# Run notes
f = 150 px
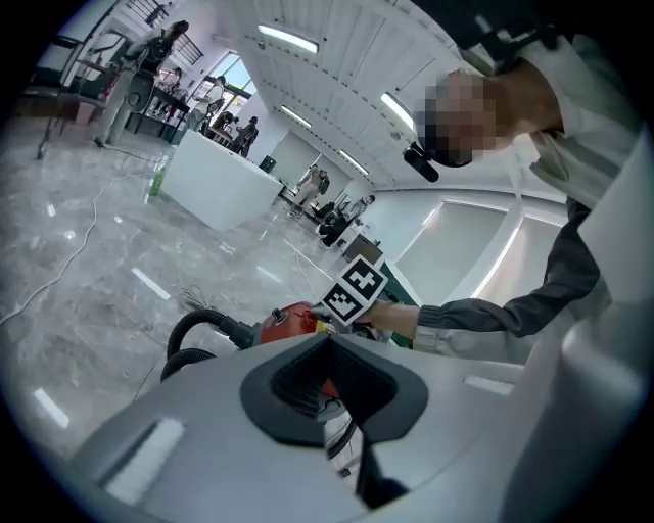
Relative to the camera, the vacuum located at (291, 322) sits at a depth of 0.33 m.
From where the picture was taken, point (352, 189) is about 5.41 m away.
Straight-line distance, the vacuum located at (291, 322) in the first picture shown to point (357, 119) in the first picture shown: 4.45 m.
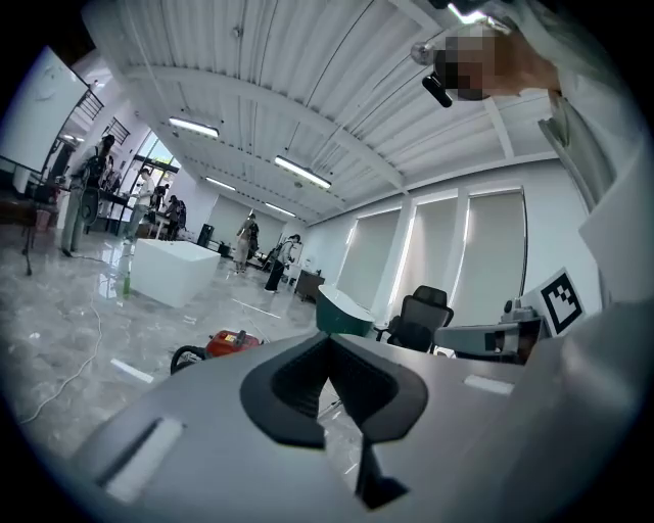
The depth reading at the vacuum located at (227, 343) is 0.67 m.
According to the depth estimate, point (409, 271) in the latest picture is 2.23 m from the camera.
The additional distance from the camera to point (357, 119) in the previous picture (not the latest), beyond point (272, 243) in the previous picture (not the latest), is 1.22 m.
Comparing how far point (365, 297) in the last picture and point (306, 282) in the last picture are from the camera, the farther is point (306, 282) in the last picture.
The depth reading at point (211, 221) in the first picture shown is 1.07 m.
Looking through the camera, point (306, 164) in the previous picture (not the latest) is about 5.13 m away.
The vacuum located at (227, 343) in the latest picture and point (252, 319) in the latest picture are 1.40 m apart.
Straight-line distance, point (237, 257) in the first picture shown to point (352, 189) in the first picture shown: 5.31 m.
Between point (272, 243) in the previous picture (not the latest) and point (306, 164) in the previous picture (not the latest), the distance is 4.76 m.
